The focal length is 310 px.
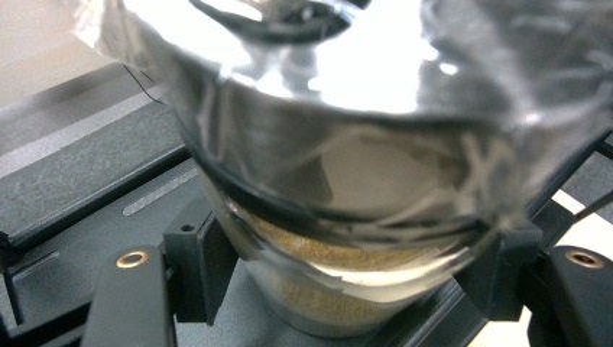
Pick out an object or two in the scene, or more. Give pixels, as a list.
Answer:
- clear glass jar (340,217)

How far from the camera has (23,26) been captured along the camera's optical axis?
4.292 feet

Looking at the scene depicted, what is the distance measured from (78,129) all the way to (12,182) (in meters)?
0.332

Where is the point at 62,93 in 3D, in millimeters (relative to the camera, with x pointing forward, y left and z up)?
(1602, 1256, 415)

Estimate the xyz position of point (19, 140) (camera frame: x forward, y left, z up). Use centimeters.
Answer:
(140.9, 130.0, 14.9)

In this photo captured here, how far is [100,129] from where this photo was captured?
1.440 metres

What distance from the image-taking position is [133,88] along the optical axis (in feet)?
5.292

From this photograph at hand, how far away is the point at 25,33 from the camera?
1324 mm

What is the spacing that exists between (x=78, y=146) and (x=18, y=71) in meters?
0.425

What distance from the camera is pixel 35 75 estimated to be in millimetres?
1428

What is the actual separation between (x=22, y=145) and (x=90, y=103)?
33.6 centimetres

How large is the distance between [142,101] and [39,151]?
477mm

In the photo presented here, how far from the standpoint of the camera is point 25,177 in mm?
1282

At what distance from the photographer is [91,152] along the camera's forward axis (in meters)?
1.355

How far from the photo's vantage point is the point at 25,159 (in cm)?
134.1
